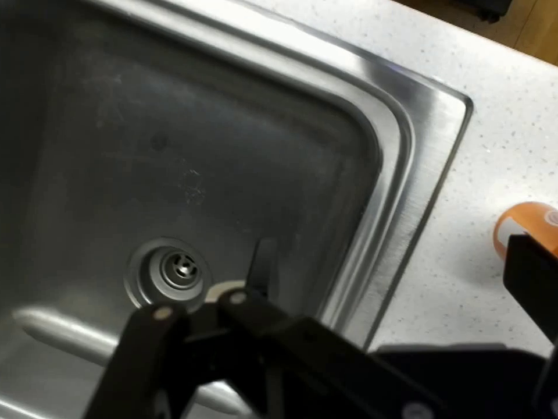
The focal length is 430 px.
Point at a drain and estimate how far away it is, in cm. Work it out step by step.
Position in the image: (167, 277)
Endpoints: (128, 270), (209, 276)
Size in pixels = sqrt((209 - 128)**2 + (276 - 270)**2) = 81 px
Actual size ~ 10.3 cm
Depth = focal length * actual size / size in pixels = 430 * 10.3 / 81 = 54.7 cm
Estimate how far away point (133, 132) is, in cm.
48.5
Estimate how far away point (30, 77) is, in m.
0.422
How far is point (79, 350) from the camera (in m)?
0.544
